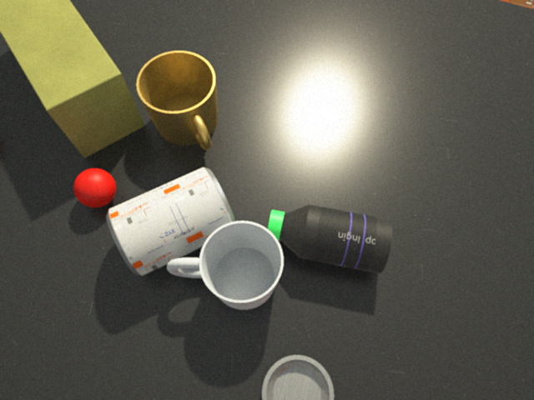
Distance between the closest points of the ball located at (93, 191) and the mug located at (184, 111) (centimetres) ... 7.7
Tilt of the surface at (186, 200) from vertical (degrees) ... 85
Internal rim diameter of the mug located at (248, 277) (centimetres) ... 7.2
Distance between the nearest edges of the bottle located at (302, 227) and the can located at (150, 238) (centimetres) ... 3.3
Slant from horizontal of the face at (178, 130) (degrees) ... 86
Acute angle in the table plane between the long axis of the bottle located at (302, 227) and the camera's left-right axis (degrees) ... 12
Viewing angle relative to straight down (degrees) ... 24
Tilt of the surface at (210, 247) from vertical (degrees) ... 4
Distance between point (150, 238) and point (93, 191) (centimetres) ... 10.1
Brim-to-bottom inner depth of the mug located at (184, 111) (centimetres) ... 6.6
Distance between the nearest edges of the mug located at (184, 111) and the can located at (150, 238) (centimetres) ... 3.1
